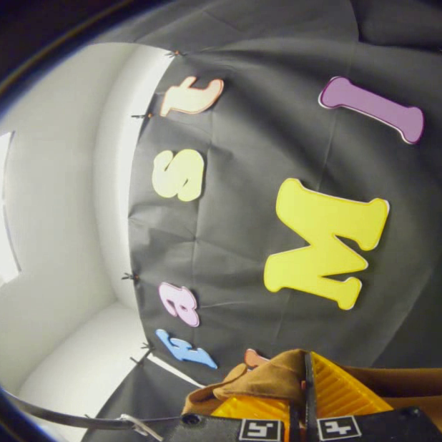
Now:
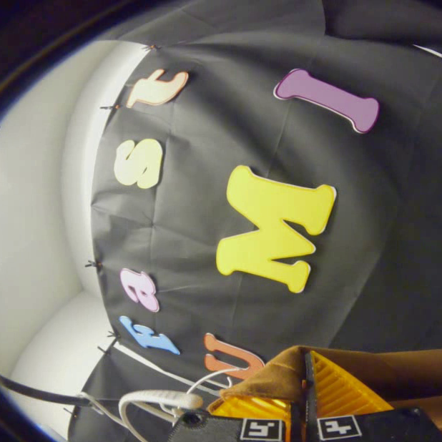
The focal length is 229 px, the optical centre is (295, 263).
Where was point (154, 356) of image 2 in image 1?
[189, 369]
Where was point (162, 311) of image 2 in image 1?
[202, 326]
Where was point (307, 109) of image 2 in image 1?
[354, 119]
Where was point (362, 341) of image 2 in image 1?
[408, 358]
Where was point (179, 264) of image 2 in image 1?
[224, 280]
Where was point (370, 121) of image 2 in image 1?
[417, 131]
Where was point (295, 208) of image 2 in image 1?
[348, 223]
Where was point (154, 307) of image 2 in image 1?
[193, 322]
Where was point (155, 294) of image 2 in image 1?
[196, 309]
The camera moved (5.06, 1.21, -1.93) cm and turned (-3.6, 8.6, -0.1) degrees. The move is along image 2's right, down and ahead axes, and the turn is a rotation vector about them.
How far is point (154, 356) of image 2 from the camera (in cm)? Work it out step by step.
Match in image 1: (189, 369)
Lens distortion: too large to triangulate
Estimated depth: about 101.4 cm
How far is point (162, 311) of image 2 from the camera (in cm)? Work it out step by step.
Match in image 1: (202, 326)
Lens distortion: too large to triangulate
Estimated depth: about 83.6 cm
